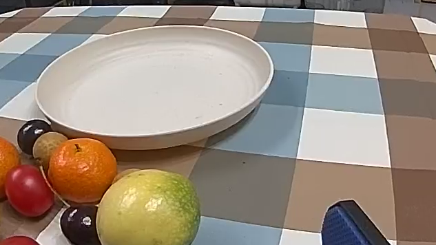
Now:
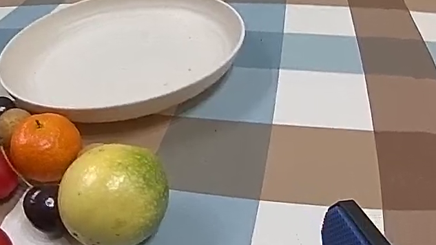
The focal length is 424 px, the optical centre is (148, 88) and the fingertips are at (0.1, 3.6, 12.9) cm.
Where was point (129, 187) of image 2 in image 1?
[166, 209]
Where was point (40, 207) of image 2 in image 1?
[77, 225]
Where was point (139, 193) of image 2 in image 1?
[175, 215]
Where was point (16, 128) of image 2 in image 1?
[55, 150]
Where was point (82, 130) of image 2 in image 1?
[118, 156]
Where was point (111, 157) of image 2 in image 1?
[151, 181]
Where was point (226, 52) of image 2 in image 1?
[255, 89]
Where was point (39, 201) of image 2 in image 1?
[76, 220]
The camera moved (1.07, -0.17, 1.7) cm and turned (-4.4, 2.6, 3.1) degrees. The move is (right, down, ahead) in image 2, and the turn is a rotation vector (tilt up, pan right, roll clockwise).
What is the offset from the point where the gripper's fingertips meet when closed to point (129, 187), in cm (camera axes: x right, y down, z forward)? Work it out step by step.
Same point in image 1: (166, 209)
Lens distortion: too large to triangulate
Estimated depth ≈ 18.8 cm
Right of the camera = (x - centre x) * depth / focal length = (129 - 148) * 18.8 / 424 = -0.8 cm
Down from the camera = (y - centre y) * depth / focal length = (187 - 88) * 18.8 / 424 = 4.4 cm
From the fingertips = (right, down, depth) - fingertips = (-0.8, 4.4, 18.8) - (0.1, 3.6, 12.9) = (-0.9, 0.8, 5.9) cm
Between the fingers? no
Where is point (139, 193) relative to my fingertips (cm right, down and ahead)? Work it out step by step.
Same point in image 1: (175, 215)
Lens distortion: small
Corrected for the turn = (175, 215) rotated by (4.4, -2.6, -3.1) degrees = (161, 179)
Disparity in x = 161 - 139 = 22 px
Pixels from centre = 161 - 148 = 13 px
Depth = (focal length * move right - pixels from centre * move ahead) / disparity = (424 * 1.07 - 13 * 1.7) / 22 = (453.68 - 22.1) / 22 = 431.58 / 22 = 19.6 cm
Right of the camera = (x - centre x) * depth / focal length = (139 - 148) * 19.6 / 424 = -0.4 cm
Down from the camera = (y - centre y) * depth / focal length = (193 - 88) * 19.6 / 424 = 4.9 cm
From the fingertips = (right, down, depth) - fingertips = (-0.4, 4.9, 19.6) - (0.1, 3.6, 12.9) = (-0.5, 1.3, 6.7) cm
Between the fingers? no
